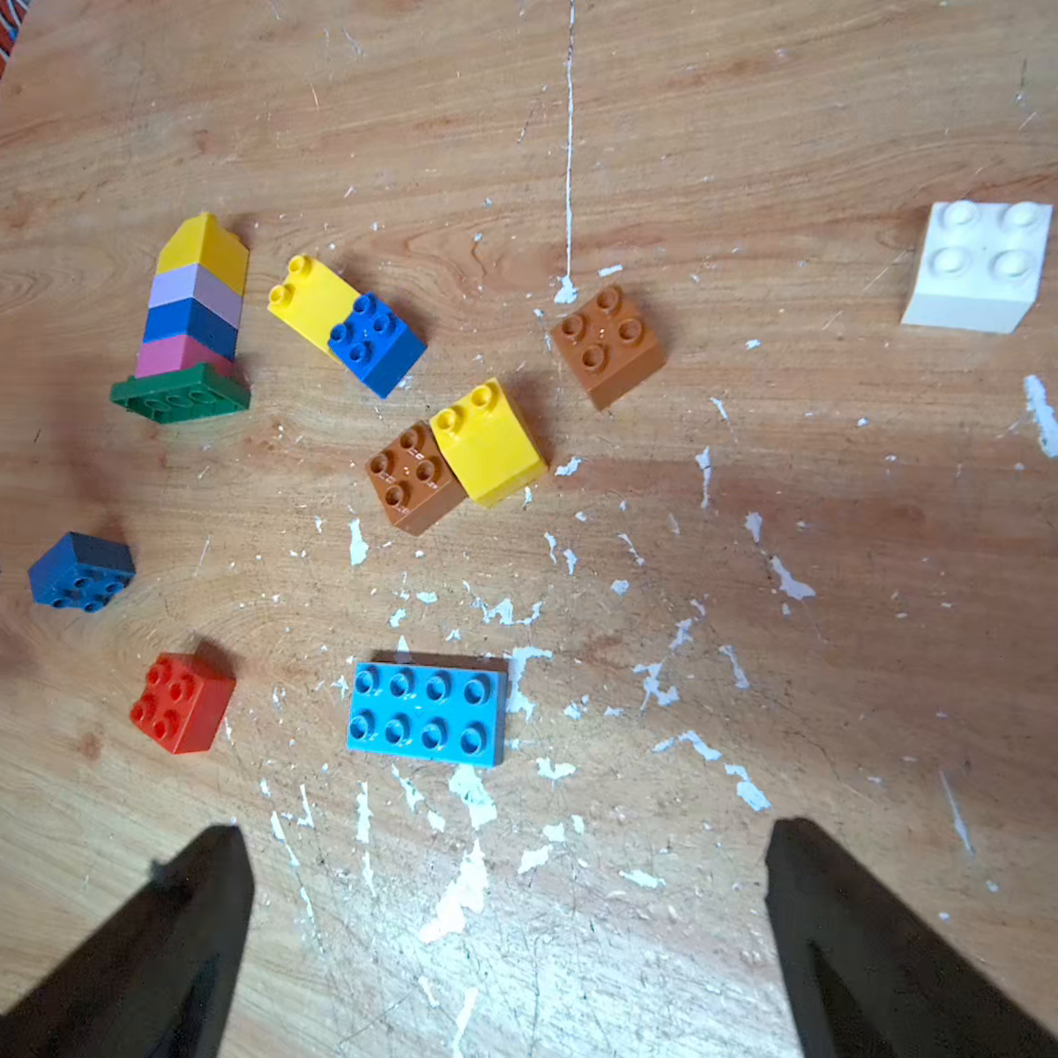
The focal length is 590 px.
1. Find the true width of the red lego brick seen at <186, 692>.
Around 3.7 centimetres.
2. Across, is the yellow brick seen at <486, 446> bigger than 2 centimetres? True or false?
True.
